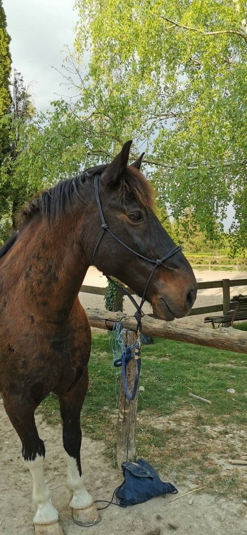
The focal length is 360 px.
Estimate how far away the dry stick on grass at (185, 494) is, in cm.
285.9
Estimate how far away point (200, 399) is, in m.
4.832
